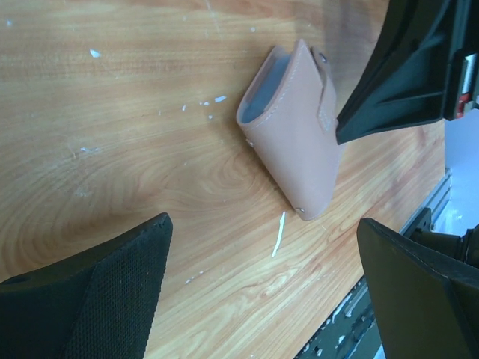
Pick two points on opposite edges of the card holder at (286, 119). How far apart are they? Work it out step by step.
Physical size ≈ 12.0 cm
Edges: (272, 50), (314, 218)
Size in the image = √((314 - 272)² + (218 - 50)²) = 173 px
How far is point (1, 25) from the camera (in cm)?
10.9
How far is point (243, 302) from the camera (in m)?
0.213
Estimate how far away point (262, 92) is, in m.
0.191
